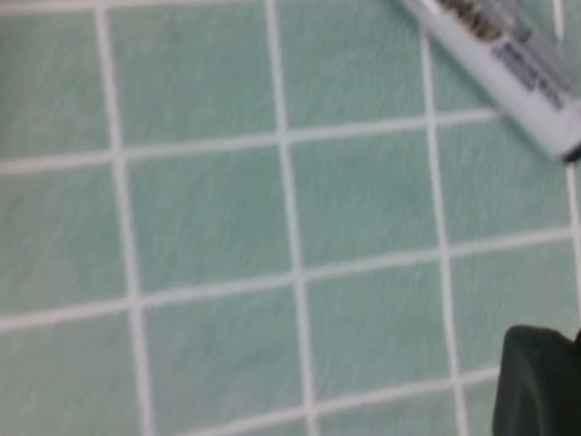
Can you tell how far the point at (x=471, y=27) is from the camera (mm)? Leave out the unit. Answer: 223
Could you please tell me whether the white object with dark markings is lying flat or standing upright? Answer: Lying flat
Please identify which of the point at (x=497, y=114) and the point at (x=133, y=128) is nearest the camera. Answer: point at (x=133, y=128)
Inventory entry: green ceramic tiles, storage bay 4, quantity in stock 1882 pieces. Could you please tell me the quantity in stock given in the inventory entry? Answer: 1882 pieces
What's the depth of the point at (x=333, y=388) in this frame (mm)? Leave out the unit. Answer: 223
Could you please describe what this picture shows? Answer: A blurry close-up of a pale green surface with a grid of white lines, with part of a white and grey object with dark markings at the top right and a dark object at the lower right edge.
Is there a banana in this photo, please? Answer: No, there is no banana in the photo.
